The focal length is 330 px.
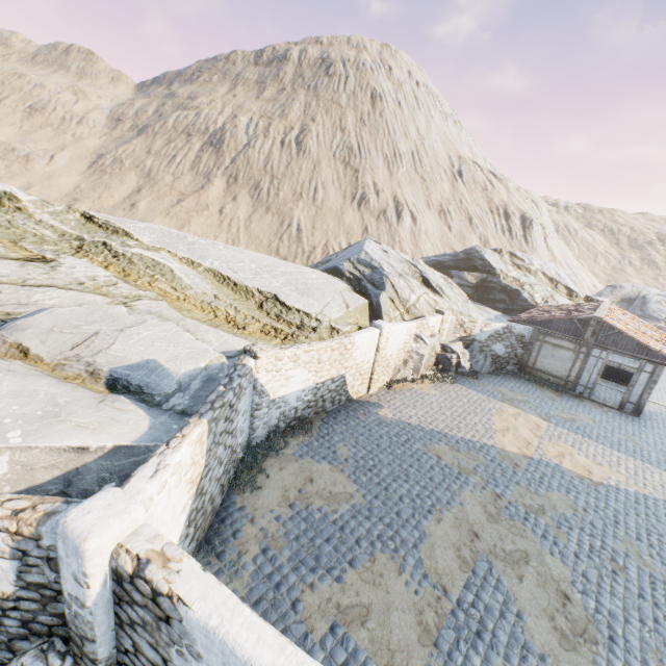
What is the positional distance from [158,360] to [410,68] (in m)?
95.4

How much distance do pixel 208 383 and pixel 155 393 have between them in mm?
1193

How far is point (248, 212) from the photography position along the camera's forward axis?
153 ft

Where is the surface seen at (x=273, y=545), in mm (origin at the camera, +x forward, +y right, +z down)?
(7371, -1324, 4711)

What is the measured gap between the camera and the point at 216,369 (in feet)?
27.9

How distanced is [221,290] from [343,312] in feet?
19.5

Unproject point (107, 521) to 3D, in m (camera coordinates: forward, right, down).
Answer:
(3.84, -2.60, 2.18)

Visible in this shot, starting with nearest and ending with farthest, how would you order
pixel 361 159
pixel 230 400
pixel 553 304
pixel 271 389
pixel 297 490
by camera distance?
1. pixel 230 400
2. pixel 297 490
3. pixel 271 389
4. pixel 553 304
5. pixel 361 159

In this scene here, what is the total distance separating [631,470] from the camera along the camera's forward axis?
12438mm

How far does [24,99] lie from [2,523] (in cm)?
8784

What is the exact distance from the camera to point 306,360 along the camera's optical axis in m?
11.0

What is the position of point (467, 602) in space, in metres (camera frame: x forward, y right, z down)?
(6.89, 2.79, 5.56)

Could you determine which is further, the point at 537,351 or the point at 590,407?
the point at 537,351

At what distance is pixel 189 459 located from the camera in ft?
19.1

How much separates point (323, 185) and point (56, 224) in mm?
43958

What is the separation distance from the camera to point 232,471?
29.2 feet

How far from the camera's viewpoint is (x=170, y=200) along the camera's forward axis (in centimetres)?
4597

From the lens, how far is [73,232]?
1220 cm

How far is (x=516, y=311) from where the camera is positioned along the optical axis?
29.8 metres

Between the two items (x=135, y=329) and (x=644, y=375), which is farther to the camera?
(x=644, y=375)

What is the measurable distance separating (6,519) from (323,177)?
54.8 meters

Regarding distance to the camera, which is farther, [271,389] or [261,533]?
[271,389]

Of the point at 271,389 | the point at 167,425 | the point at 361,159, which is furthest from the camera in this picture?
the point at 361,159
